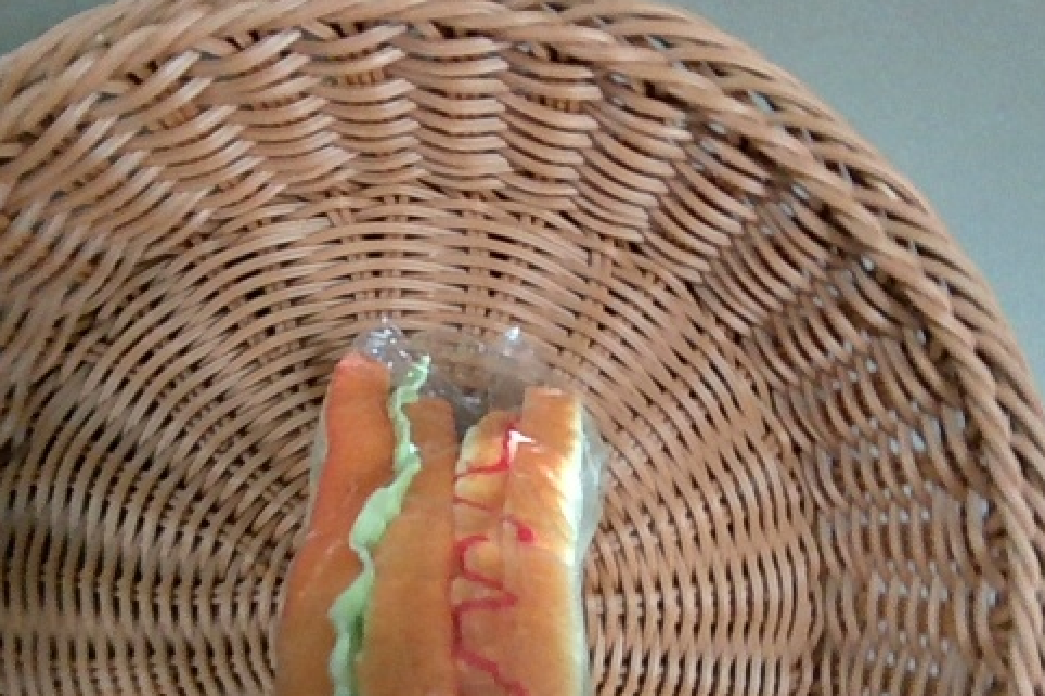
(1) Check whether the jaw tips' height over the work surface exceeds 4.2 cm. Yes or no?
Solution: Yes
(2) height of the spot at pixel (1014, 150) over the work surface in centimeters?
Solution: 0.0 cm
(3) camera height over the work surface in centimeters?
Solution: 22.5 cm
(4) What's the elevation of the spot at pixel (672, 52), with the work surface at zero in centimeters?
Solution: 5.5 cm
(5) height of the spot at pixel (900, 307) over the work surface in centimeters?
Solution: 5.3 cm
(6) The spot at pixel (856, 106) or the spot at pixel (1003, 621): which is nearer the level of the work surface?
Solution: The spot at pixel (856, 106)
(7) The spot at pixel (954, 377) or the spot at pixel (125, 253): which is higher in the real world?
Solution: The spot at pixel (954, 377)
